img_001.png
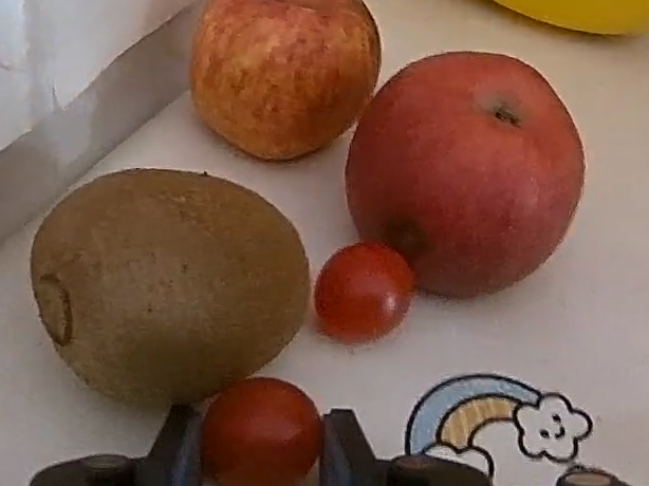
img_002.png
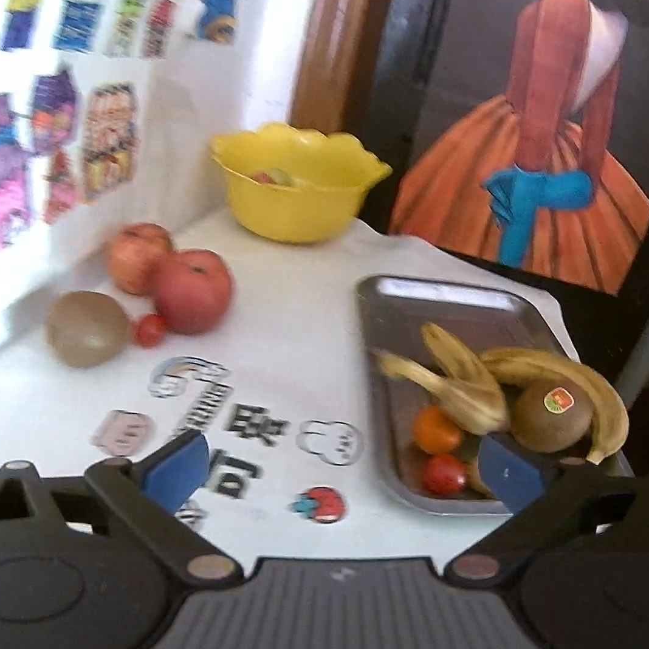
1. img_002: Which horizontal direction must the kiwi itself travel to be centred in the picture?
left
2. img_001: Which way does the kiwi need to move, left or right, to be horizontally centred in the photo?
right
